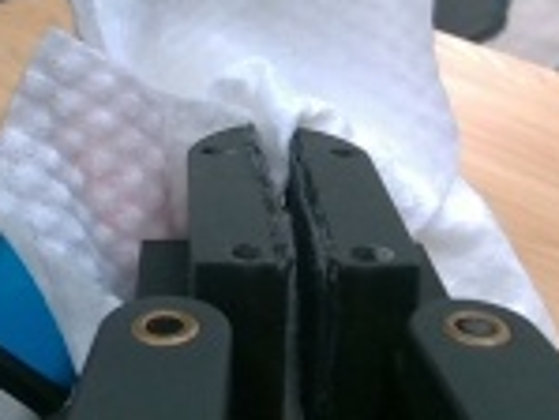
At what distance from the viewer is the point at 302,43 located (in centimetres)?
12.0

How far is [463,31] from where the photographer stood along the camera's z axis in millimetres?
1907

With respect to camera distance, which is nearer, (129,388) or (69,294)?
(129,388)

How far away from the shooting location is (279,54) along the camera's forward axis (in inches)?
4.68

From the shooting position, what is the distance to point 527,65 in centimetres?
54.4

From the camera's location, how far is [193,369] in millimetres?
63

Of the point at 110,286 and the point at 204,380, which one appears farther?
the point at 110,286

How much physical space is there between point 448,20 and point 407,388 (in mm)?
1839

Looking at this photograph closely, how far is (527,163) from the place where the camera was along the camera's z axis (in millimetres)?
444

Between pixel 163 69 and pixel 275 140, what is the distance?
0.02 meters

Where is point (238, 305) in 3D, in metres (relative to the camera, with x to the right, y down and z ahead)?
(-0.004, 0.009, 0.076)

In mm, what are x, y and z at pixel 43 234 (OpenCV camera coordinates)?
(-29, 3, 97)

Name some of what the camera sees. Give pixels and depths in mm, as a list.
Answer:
- white paper tissue (238, 54): 117 mm

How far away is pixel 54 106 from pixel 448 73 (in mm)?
445

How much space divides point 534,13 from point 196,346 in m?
2.45

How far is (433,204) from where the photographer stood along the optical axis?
0.10 metres

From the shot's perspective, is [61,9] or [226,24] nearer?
[226,24]

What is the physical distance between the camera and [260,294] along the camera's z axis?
0.248 ft
